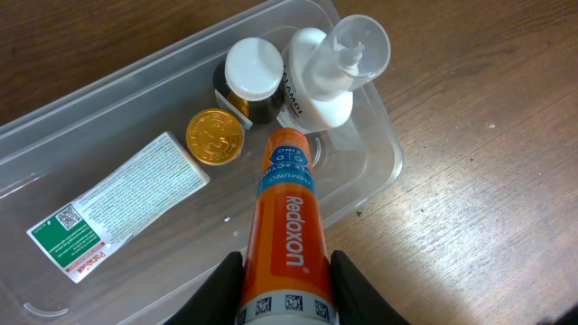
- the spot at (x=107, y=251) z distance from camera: 214 millimetres
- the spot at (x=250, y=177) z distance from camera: 268 millimetres
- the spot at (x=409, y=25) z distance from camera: 291 millimetres
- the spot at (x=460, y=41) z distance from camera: 303 millimetres
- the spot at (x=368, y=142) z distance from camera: 205 millimetres
